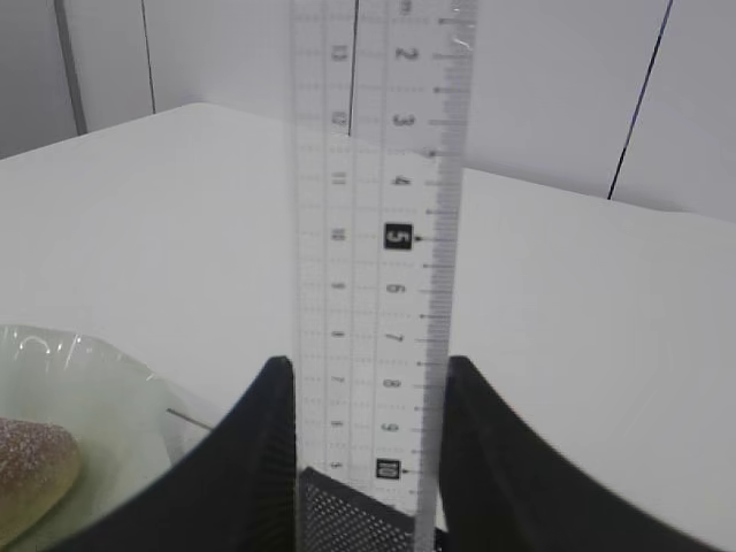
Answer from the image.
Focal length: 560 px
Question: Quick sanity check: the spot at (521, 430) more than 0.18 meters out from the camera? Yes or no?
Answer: No.

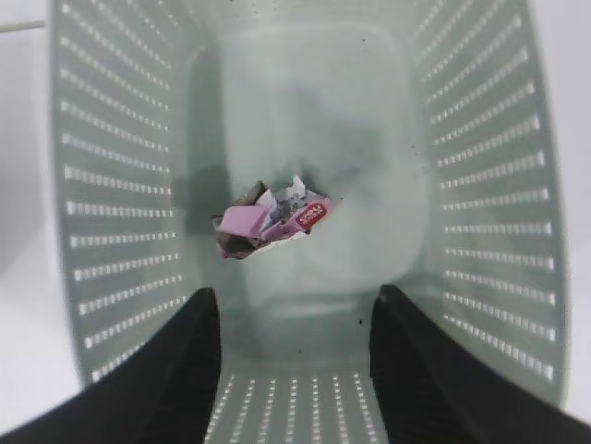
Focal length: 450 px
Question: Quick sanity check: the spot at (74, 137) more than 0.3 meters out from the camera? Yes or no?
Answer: No.

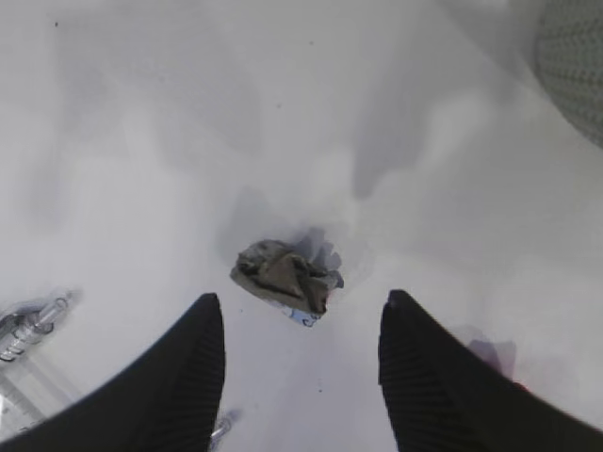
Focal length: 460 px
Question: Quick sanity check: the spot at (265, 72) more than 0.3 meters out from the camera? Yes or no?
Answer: No.

